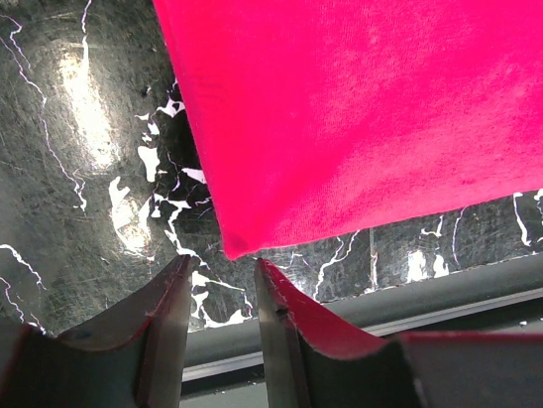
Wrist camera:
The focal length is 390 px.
How much reach is still needed along the approach axis to get level with the red cloth at column 353, row 104?
A: 3.6 centimeters
B: 5.5 centimeters
A
In the left-right direction, how far is the red cloth at column 353, row 104 from the fingers?
A: right by 4.5 centimeters
B: left by 4.5 centimeters
A
